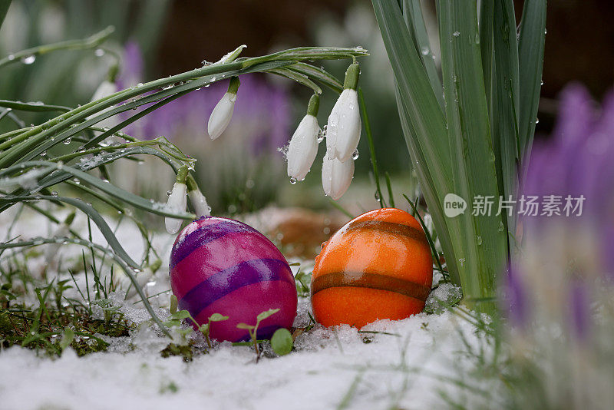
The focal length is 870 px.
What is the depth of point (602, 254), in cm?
21.7
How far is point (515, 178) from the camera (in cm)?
31.9
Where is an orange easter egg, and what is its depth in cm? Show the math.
Pixel: (372, 269)
Opposite edges: (314, 314), (423, 231)
Size in pixels = √((423 - 314)² + (314 - 231)²) = 137 px
True size ≈ 5.1 cm
Distance = focal length · true size / size in pixels = 870 · 5.1 / 137 = 32.4 cm
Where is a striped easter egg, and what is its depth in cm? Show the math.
Pixel: (231, 278)
Opposite edges: (177, 236), (291, 324)
Size in pixels = √((291 - 177)² + (324 - 236)²) = 144 px
True size ≈ 5.2 cm
Distance = focal length · true size / size in pixels = 870 · 5.2 / 144 = 31.4 cm
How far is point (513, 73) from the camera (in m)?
0.315
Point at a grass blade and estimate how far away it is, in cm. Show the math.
Pixel: (371, 147)
Opposite edges: (358, 87), (381, 206)
Size in pixels = √((381 - 358)² + (206 - 87)²) = 121 px
True size ≈ 4.9 cm
Distance = focal length · true size / size in pixels = 870 · 4.9 / 121 = 35.2 cm
